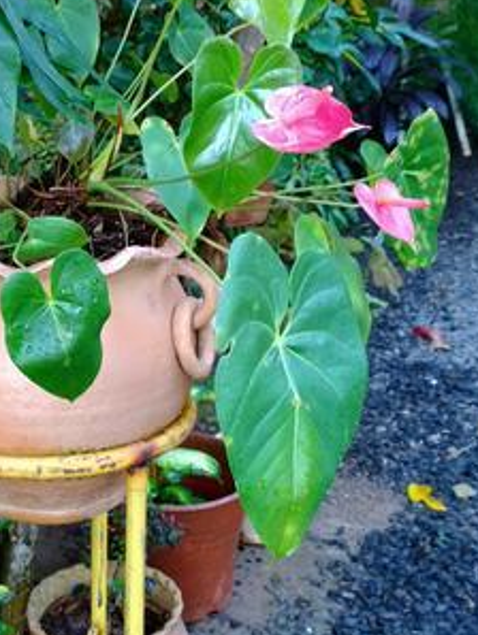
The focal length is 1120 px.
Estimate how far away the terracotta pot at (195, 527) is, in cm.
189.6
